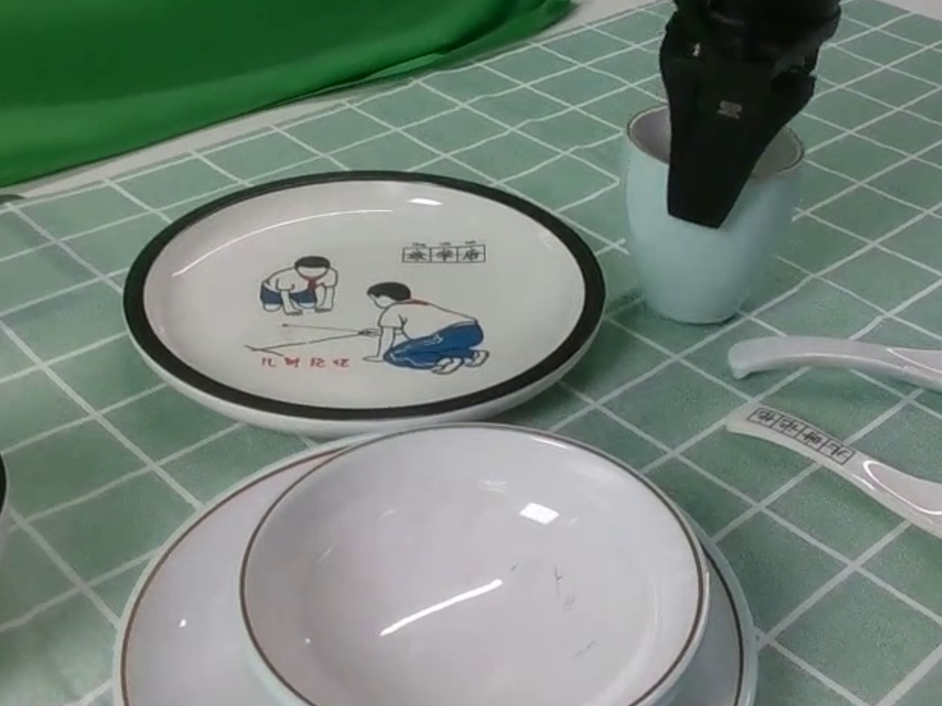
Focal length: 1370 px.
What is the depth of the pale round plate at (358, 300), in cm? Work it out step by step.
Real span: about 18.7 cm
Edges: (130, 327), (602, 275)
Span in pixels = sqrt((602 - 130)^2 + (327 - 275)^2) = 475 px
Depth = focal length * real span / span in pixels = 1370 * 18.7 / 475 = 53.9 cm
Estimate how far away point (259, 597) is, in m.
0.367
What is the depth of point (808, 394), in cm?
54.7
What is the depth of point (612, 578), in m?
0.417
